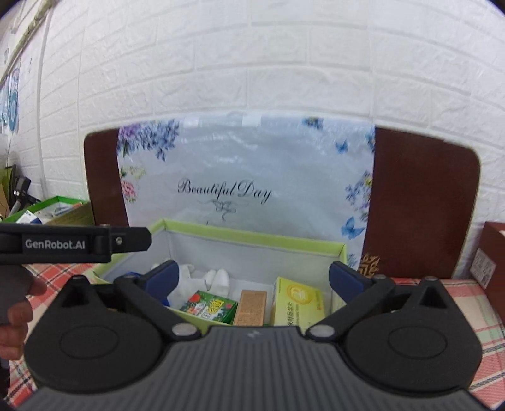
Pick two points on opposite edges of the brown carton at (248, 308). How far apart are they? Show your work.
Actual size ≈ 3.1 cm
Endpoints: (237, 307), (265, 310)
Apparent size = √((265 - 237)² + (310 - 307)²) = 28 px
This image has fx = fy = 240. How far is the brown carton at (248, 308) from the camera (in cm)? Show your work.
Distance = focal length × actual size / apparent size = 240 × 3.1 / 28 = 26.6 cm
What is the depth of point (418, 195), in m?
0.299
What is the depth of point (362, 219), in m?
0.337
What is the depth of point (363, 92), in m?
0.299
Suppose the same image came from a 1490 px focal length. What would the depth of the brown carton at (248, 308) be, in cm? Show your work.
Distance = focal length × actual size / apparent size = 1490 × 3.1 / 28 = 165.0 cm
